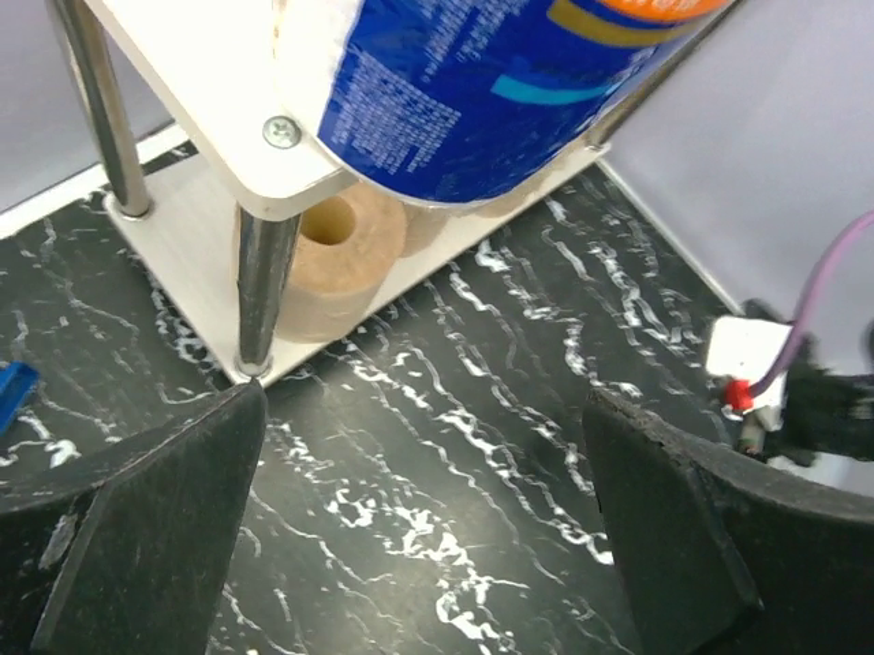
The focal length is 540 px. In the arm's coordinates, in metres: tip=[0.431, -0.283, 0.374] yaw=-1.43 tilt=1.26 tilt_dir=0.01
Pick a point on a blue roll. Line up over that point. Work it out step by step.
Blue roll: pixel (505, 68)
Going straight down, the gripper lands at: (279, 488)
Gap right in the image ~ -0.001 m
Gap up in the image ~ 0.063 m
Image right, in the arm's axes = (cos(yaw), sin(yaw)) = (cos(-1.43), sin(-1.43)) = (0.140, -0.990)
Image up, in the arm's axes = (-sin(yaw), cos(yaw)) = (0.990, 0.140)
Move = gap right * image right + gap up * image up = -0.001 * (0.140, -0.990) + 0.063 * (0.990, 0.140) = (0.062, 0.010) m
Target = tip + move = (0.431, -0.283) + (0.062, 0.010) = (0.493, -0.273) m
Distance to move = sqrt(0.062**2 + 0.010**2) = 0.063 m
Lined up before the move (within 0.02 m)? 0.063 >= 0.02, so no
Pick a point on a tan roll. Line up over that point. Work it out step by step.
Tan roll: pixel (342, 259)
Going straight down, the gripper lands at: (279, 488)
Gap right in the image ~ 0.008 m
Gap up in the image ~ 0.133 m
Image right, in the arm's axes = (cos(yaw), sin(yaw)) = (cos(-1.43), sin(-1.43)) = (0.140, -0.990)
Image up, in the arm's axes = (-sin(yaw), cos(yaw)) = (0.990, 0.140)
Move = gap right * image right + gap up * image up = 0.008 * (0.140, -0.990) + 0.133 * (0.990, 0.140) = (0.133, 0.011) m
Target = tip + move = (0.431, -0.283) + (0.133, 0.011) = (0.564, -0.272) m
Distance to move = sqrt(0.133**2 + 0.011**2) = 0.133 m
Lined up before the move (within 0.02 m)? 0.133 >= 0.02, so no
